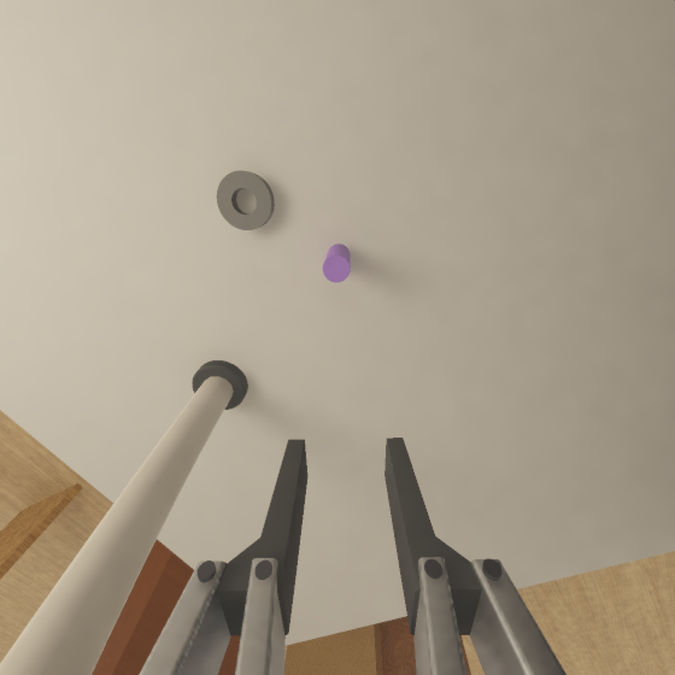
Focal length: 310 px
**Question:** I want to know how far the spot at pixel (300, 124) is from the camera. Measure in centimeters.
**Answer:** Looks like 38.2 cm.

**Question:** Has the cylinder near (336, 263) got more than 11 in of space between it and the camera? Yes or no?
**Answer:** yes

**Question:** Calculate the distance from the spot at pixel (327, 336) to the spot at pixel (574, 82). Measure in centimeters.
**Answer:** It comes to 43.0 cm.

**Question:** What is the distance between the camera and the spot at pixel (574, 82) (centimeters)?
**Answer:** The camera is 35.6 cm from the spot at pixel (574, 82).

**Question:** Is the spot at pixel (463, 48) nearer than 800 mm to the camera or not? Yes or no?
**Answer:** yes

